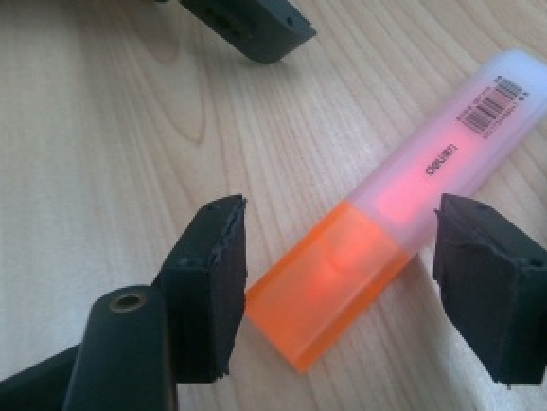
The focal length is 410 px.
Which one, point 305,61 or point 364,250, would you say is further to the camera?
point 305,61

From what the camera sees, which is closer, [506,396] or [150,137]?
[506,396]

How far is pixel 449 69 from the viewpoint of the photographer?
0.142m

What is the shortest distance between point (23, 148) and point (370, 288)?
12.8 cm

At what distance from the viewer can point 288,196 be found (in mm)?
129

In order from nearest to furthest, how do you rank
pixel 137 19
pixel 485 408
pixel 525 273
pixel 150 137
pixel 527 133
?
pixel 525 273, pixel 485 408, pixel 527 133, pixel 150 137, pixel 137 19

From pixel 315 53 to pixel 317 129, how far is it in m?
0.034

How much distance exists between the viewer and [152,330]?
0.062 meters

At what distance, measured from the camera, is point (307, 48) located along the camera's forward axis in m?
0.154

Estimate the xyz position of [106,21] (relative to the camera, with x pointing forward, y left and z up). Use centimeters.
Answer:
(17.2, 6.8, 7.5)

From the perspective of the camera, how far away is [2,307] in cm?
12.6

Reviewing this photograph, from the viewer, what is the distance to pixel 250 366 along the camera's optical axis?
0.359ft

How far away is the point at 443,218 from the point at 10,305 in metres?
0.123

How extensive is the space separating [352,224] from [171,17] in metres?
0.120

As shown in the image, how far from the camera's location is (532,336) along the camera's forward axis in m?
0.066

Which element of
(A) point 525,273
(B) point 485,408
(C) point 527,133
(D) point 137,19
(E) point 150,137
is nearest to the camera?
(A) point 525,273

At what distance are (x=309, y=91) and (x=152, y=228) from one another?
71 mm

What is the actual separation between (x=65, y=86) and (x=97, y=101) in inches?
0.63

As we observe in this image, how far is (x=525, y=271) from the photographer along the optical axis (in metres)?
0.062

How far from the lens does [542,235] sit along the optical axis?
0.373ft

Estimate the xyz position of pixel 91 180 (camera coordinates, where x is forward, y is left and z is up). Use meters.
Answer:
(0.140, 0.060, 0.008)

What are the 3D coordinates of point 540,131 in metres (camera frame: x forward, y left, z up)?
(0.128, -0.088, 0.024)

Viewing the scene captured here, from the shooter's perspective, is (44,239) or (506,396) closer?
(506,396)
